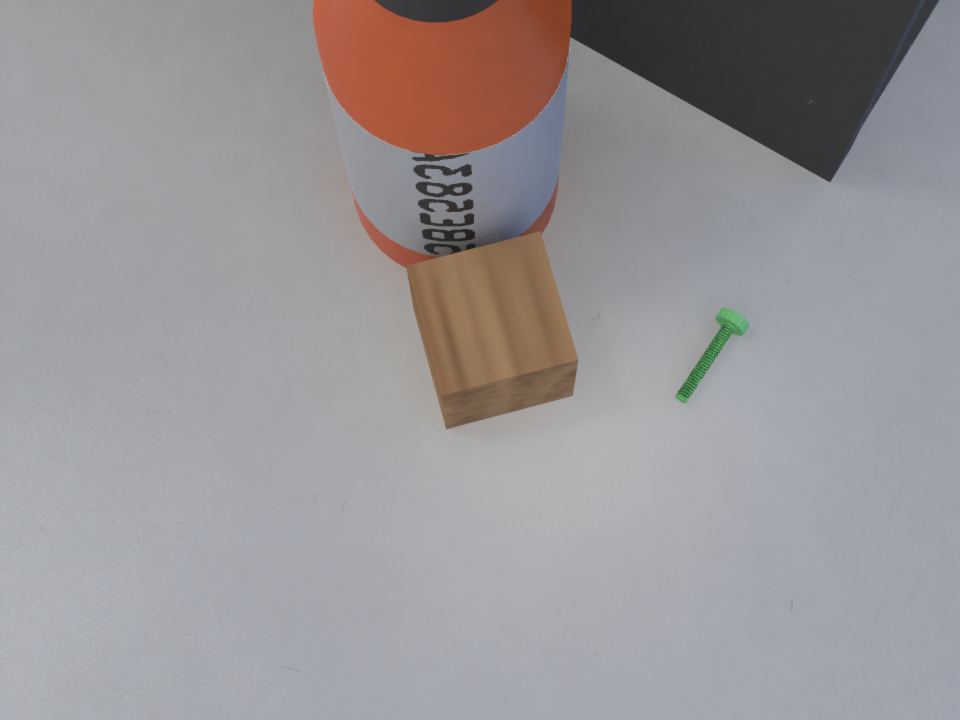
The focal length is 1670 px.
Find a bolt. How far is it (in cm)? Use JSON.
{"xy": [727, 328], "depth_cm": 36.5}
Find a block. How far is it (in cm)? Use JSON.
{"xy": [493, 329], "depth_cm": 34.1}
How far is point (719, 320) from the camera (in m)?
0.368
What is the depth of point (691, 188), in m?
0.380
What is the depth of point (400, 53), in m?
0.283
